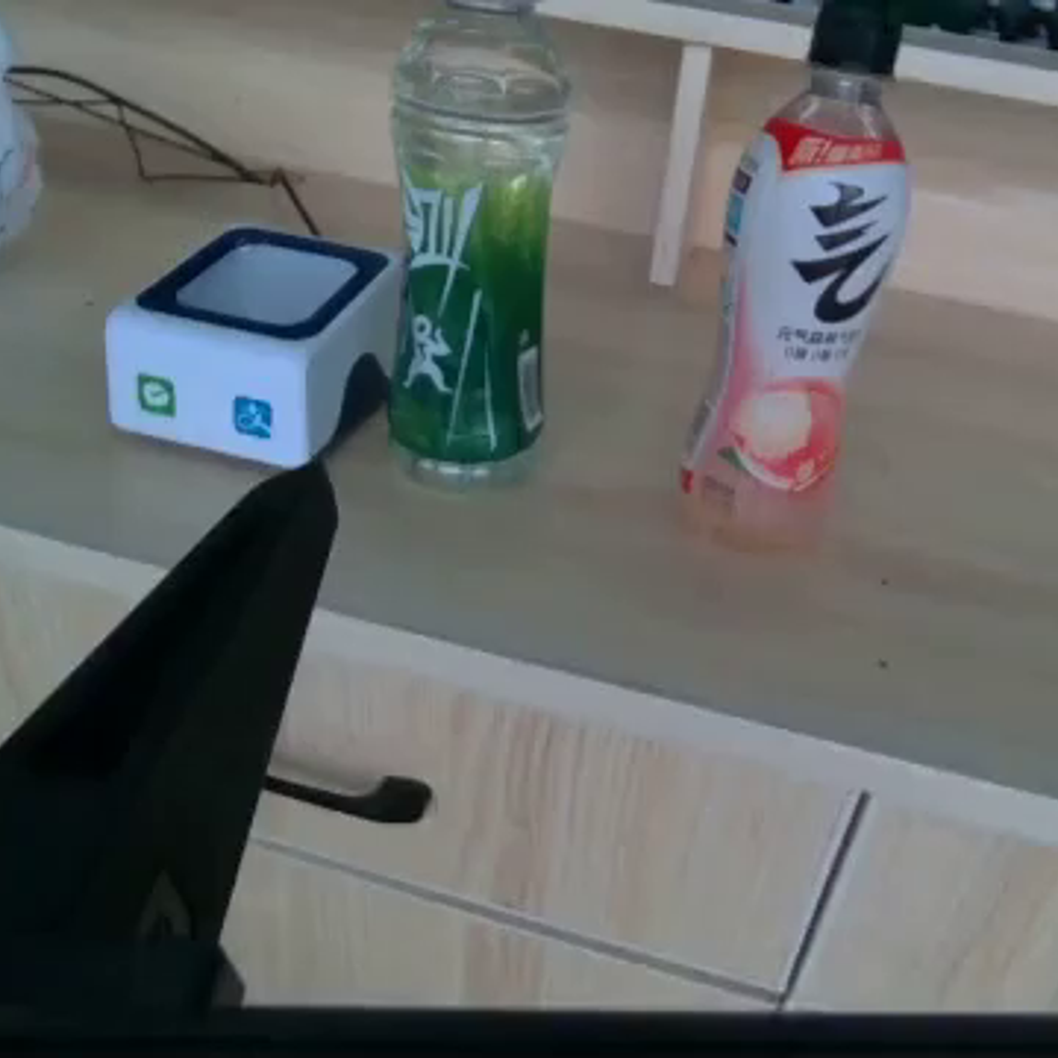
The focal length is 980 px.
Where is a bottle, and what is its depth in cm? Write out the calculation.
Pixel: (480, 83)
Edges: (405, 241), (546, 243)
Apparent span = √((546 − 405)² + (243 − 241)²) = 141 px
Real span ≈ 5.3 cm
Distance = focal length × real span / apparent span = 980 × 5.3 / 141 = 36.8 cm
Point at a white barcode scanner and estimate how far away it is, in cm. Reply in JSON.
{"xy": [245, 339], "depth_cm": 39.8}
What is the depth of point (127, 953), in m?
0.06
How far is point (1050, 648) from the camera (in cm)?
39.6
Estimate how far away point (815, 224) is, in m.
0.33
